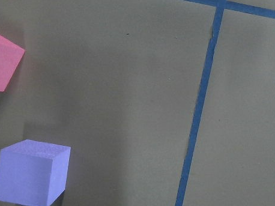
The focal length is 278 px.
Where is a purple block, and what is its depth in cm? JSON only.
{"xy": [31, 173], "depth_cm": 31.3}
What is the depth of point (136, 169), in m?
0.37
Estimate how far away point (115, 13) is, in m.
0.35
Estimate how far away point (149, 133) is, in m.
0.37
